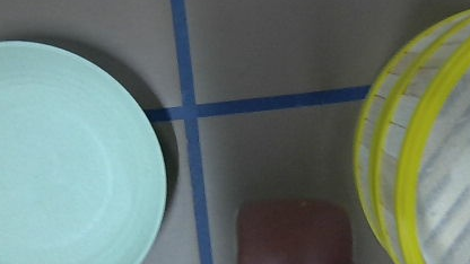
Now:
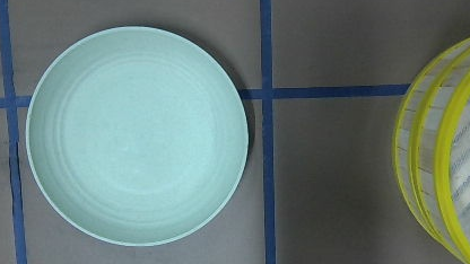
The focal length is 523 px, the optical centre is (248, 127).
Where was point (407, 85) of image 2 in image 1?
[367, 86]
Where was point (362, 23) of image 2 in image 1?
[303, 11]
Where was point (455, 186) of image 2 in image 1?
[431, 225]
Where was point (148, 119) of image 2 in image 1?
[41, 154]
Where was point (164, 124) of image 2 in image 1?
[62, 160]
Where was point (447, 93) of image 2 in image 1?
[411, 105]
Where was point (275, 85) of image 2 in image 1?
[198, 100]
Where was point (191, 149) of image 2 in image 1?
[100, 188]
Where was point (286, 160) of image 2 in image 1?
[222, 192]
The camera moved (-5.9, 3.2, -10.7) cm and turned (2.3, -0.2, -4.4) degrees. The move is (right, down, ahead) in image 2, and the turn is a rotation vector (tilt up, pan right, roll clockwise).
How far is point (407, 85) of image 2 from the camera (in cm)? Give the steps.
Same point in image 1: (367, 86)
Lens distortion: small
Corrected for the turn = (367, 86) rotated by (-2.3, 0.2, 4.4) degrees = (371, 116)
Shift in x = 371 - 407 = -36 px
Pixels from centre = 371 - 248 = 123 px
Depth = (focal length * move right - pixels from centre * move ahead) / shift = (523 * (-5.9) - 123 * (-10.7)) / (-36) = (-3085.7 - (-1316.1)) / (-36) = -1769.6 / (-36) = 49.2 cm
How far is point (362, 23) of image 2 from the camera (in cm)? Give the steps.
Same point in image 1: (303, 11)
Lens distortion: small
Corrected for the turn = (303, 11) rotated by (-2.3, 0.2, 4.4) degrees = (312, 37)
Shift in x = 312 - 362 = -50 px
Pixels from centre = 312 - 248 = 64 px
Depth = (focal length * move right - pixels from centre * move ahead) / shift = (523 * (-5.9) - 64 * (-10.7)) / (-50) = (-3085.7 - (-684.8)) / (-50) = -2400.9 / (-50) = 48.0 cm
